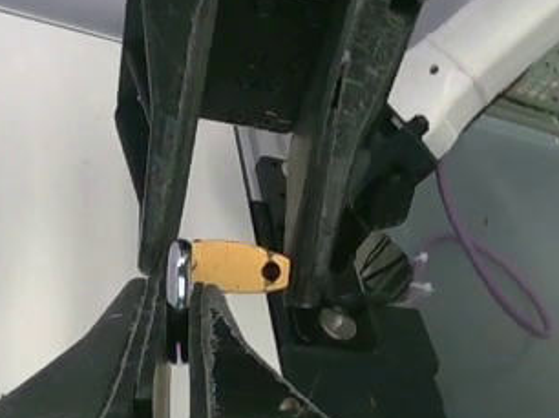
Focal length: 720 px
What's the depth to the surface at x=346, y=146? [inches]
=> About 7 inches.
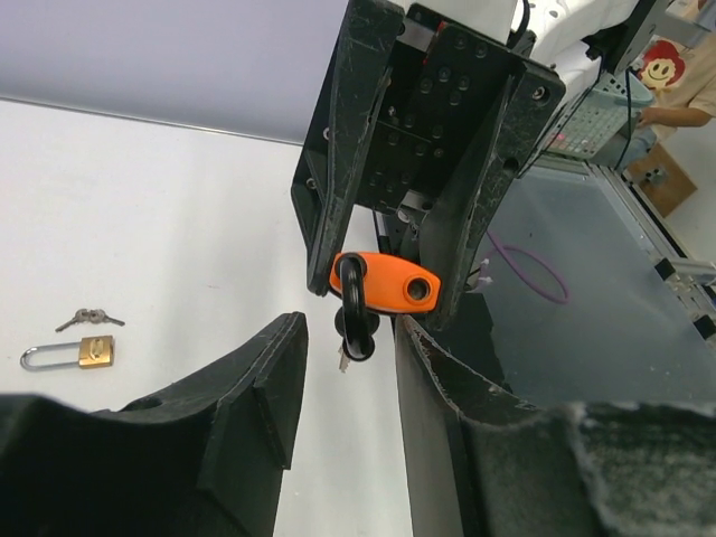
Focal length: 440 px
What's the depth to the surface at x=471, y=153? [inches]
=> About 9 inches.
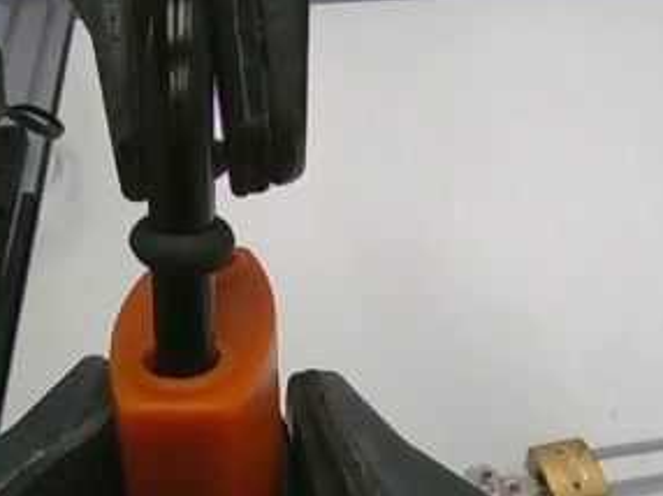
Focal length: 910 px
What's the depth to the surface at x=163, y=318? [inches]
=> About 4 inches.
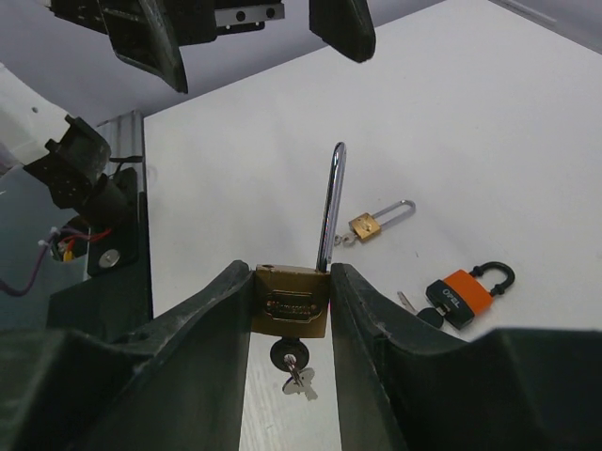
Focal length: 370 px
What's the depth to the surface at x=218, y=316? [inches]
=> About 3 inches.
